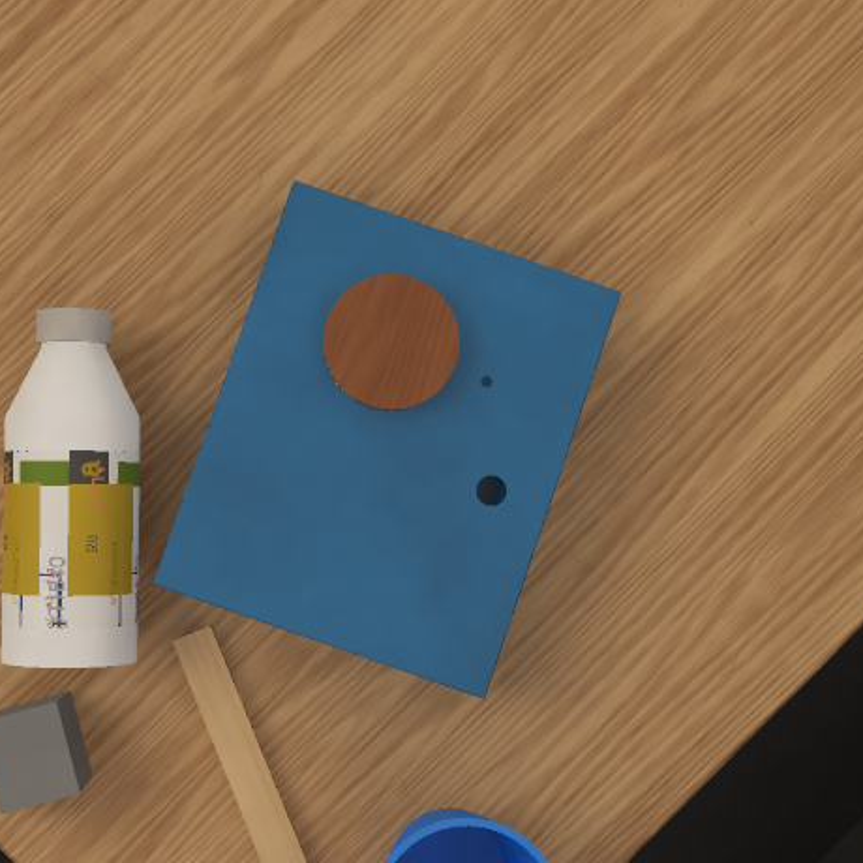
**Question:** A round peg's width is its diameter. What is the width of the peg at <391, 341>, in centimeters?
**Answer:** about 5.3 centimeters

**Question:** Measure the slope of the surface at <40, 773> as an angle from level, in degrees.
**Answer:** about 0°

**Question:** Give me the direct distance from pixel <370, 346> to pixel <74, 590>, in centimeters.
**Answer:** about 14.8 centimeters

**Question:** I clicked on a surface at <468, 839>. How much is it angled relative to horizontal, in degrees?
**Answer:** about 0°

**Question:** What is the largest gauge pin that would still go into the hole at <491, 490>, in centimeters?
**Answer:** about 1.2 centimeters

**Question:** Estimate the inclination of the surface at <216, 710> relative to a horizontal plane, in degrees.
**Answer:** about 0°

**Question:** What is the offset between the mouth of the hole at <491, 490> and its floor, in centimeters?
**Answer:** about 2.0 centimeters

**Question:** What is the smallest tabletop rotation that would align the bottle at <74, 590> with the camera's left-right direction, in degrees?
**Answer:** about 90°

